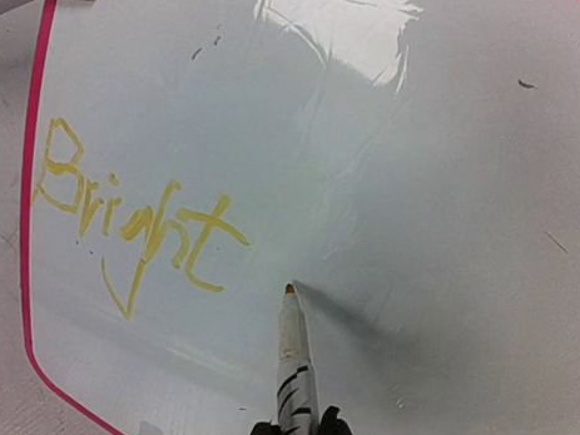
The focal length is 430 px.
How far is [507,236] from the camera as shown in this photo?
116mm

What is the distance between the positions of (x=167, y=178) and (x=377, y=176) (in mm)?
70

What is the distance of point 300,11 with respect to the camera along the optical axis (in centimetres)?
10.9

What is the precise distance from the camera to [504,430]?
14.2 centimetres

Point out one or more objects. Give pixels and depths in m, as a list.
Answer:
- marker [295, 372]: 0.103 m

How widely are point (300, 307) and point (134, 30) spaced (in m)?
0.105

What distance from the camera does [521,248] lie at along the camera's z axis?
0.116 meters

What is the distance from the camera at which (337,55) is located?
11.1 centimetres

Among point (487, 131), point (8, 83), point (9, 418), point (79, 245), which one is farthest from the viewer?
point (8, 83)

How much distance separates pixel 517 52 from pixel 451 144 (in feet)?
0.104

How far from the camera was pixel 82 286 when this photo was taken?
0.179 metres

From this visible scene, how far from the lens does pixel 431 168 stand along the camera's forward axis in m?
0.116

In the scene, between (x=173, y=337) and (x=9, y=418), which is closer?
(x=173, y=337)

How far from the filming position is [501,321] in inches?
4.96

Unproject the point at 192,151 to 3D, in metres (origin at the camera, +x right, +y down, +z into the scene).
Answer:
(-0.032, -0.021, 0.136)

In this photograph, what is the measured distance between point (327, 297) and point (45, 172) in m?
0.124

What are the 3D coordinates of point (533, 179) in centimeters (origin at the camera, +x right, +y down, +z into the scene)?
(6.8, -1.1, 10.7)

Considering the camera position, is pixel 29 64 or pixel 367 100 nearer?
pixel 367 100
